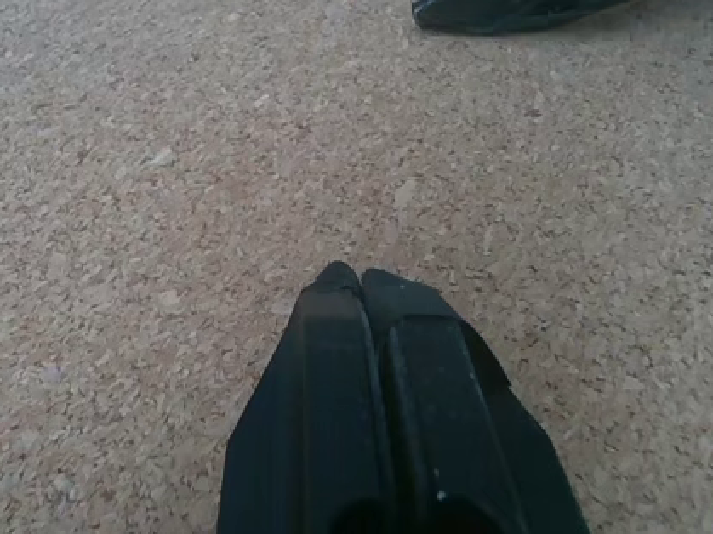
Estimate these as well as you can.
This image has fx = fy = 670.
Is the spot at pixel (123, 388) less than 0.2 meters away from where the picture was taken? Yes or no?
Yes

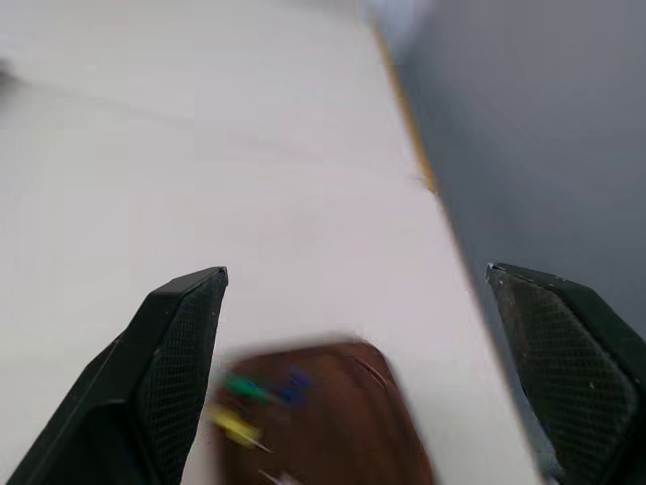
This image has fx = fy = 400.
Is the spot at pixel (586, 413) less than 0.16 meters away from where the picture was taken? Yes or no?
Yes

